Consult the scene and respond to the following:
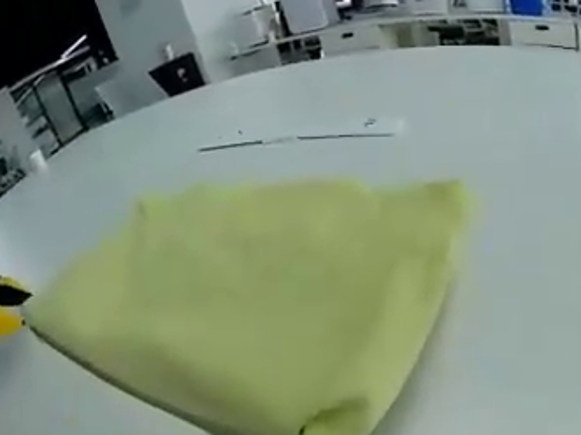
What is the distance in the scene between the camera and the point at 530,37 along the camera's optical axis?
155.4 cm

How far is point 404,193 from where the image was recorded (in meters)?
0.270

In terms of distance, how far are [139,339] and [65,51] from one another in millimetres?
6777

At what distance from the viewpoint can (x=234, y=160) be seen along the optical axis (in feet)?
1.496

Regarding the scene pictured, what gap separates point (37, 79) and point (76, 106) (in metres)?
0.912

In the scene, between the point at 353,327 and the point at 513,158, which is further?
the point at 513,158

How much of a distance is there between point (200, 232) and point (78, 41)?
6.485 m

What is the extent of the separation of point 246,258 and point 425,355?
0.142 m

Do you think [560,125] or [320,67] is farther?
[320,67]

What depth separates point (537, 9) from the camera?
1.542m

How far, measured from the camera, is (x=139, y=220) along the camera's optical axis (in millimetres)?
382

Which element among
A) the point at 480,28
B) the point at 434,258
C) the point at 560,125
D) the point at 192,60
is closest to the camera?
the point at 434,258

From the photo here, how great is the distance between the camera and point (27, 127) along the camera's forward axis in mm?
4877

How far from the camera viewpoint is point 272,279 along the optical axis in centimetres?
22.7

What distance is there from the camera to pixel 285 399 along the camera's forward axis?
0.149 metres

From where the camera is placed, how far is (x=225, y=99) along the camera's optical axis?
87.5 centimetres

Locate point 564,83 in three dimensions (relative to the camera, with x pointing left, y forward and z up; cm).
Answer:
(-41.4, 43.7, 23.4)

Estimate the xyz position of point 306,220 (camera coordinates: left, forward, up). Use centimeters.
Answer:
(-1.2, 27.6, -0.2)

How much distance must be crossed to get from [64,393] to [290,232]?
20.3 centimetres

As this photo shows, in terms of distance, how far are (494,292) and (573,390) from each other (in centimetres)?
7.0

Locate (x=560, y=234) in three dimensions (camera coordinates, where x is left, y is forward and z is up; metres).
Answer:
(-0.169, 0.189, -0.003)

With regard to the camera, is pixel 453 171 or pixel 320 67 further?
pixel 320 67

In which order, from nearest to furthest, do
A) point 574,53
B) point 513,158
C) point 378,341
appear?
point 378,341, point 513,158, point 574,53
